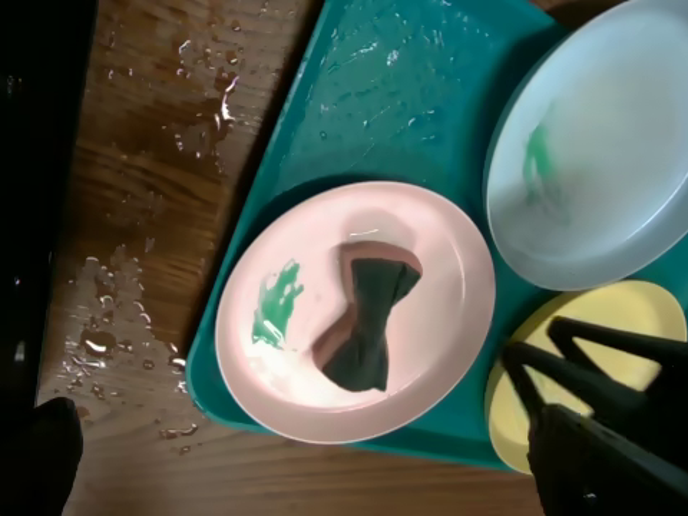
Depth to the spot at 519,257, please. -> 32.9 cm
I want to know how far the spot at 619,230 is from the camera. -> 35.5 cm
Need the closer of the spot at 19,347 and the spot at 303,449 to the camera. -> the spot at 19,347
